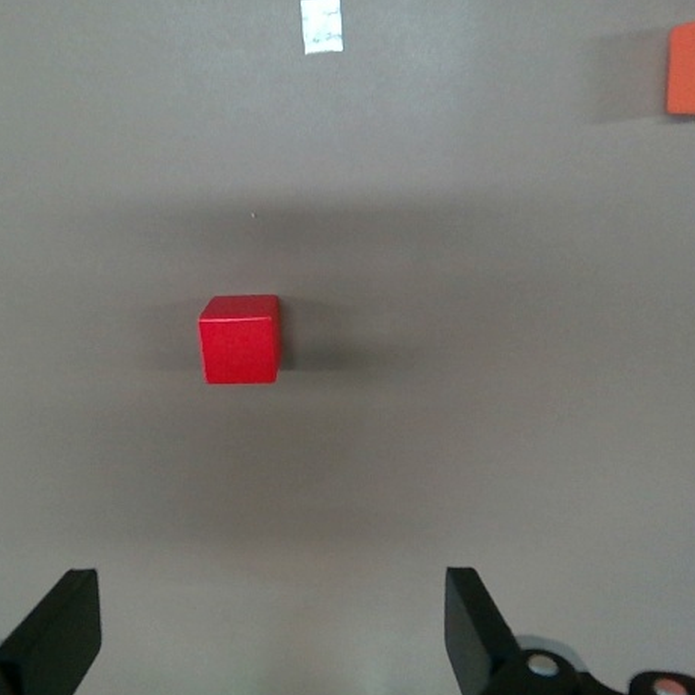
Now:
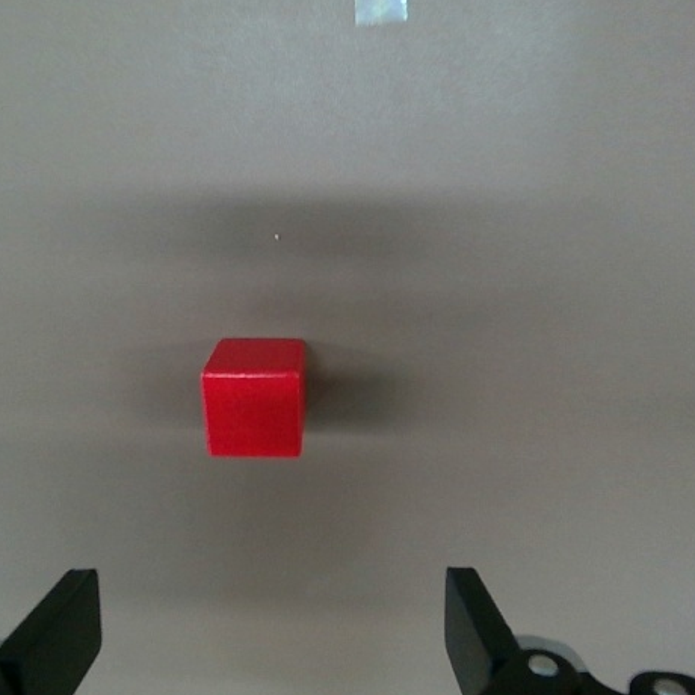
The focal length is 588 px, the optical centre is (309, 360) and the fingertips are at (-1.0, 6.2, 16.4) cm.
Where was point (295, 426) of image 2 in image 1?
[272, 358]
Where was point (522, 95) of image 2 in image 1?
[432, 102]
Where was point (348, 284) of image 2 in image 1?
[311, 253]
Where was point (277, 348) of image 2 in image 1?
[256, 301]
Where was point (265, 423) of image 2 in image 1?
[248, 356]
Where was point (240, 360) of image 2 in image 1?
[228, 310]
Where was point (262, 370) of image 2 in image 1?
[245, 316]
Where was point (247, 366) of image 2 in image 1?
[233, 313]
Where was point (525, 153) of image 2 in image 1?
[439, 147]
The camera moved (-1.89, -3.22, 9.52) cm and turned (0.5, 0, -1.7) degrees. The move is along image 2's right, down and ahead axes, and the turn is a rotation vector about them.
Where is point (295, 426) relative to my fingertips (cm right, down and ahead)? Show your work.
Same point in image 1: (272, 358)
Lens distortion: small
Without the rotation = (272, 358) rotated by (-0.5, 0, 1.7) degrees = (272, 362)
Shift in y = 362 - 426 = -64 px
Pixels from centre = 362 - 360 = 2 px
Depth = (focal length × move down - pixels from centre × move ahead) / shift = (588 × (-3.22) - 2 × 9.52) / (-64) = (-1893.36 - 19.04) / (-64) = -1912.4 / (-64) = 29.9 cm
Right of the camera = (x - centre x) × depth / focal length = (295 - 309) × 29.9 / 588 = -0.7 cm
Down from the camera = (y - centre y) × depth / focal length = (426 - 360) × 29.9 / 588 = 3.4 cm
From the fingertips = (right, down, depth) - fingertips = (-0.7, 3.4, 29.9) - (-1.0, 6.2, 16.4) = (0.3, -2.8, 13.5) cm
Between the fingers? no
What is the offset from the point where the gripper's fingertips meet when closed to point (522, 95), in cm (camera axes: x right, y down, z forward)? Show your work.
Same point in image 1: (432, 102)
Lens distortion: small
Without the rotation = (432, 102) rotated by (-0.5, 0, 1.7) degrees = (439, 112)
Shift in x = 439 - 522 = -83 px
Pixels from centre = 439 - 309 = 130 px
Depth = (focal length × move right - pixels from centre × move ahead) / shift = (588 × (-1.89) - 130 × 9.52) / (-83) = (-1111.32 - 1237.6) / (-83) = -2348.92 / (-83) = 28.3 cm
Right of the camera ≈ 10.3 cm
Down from the camera ≈ -12.9 cm
From the fingertips = (right, down, depth) - fingertips = (10.3, -12.9, 28.3) - (-1.0, 6.2, 16.4) = (11.3, -19.1, 11.9) cm
Between the fingers? no
